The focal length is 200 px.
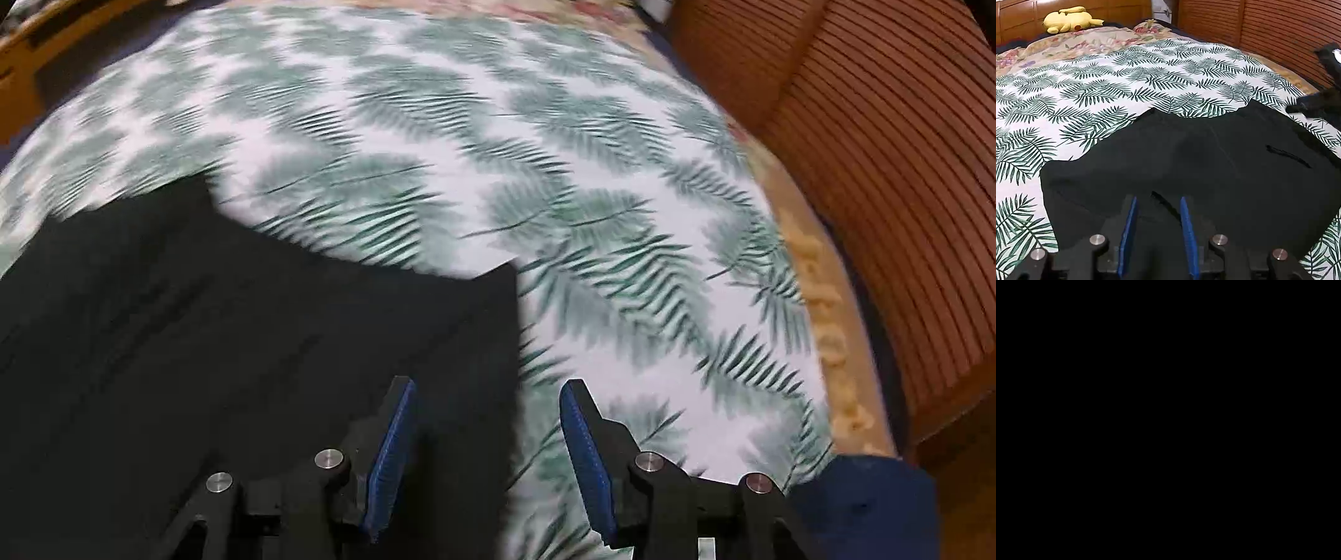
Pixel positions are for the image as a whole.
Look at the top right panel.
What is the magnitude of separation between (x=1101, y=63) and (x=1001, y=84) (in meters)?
0.436

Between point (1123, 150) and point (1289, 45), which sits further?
point (1289, 45)

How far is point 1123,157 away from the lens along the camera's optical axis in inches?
11.02

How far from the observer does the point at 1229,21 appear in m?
1.031

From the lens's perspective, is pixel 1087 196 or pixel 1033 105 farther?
pixel 1033 105

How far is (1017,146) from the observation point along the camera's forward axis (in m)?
0.312

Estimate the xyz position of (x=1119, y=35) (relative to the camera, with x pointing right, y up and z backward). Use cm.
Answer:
(-32.5, 72.1, -120.8)

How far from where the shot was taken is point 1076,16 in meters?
1.193

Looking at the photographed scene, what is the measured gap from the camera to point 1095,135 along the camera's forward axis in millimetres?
363

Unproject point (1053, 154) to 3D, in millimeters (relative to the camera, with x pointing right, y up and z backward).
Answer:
(-202, -24, -312)

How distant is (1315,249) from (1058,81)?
77.1 cm

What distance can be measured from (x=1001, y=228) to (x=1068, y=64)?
0.735 meters

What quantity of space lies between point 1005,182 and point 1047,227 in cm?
12.9

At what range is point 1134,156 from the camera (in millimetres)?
285

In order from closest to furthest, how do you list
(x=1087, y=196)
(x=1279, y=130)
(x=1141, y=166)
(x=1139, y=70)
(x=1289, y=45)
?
1. (x=1087, y=196)
2. (x=1141, y=166)
3. (x=1279, y=130)
4. (x=1139, y=70)
5. (x=1289, y=45)

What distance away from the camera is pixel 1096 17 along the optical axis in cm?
137.7

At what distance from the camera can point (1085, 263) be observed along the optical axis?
56 millimetres

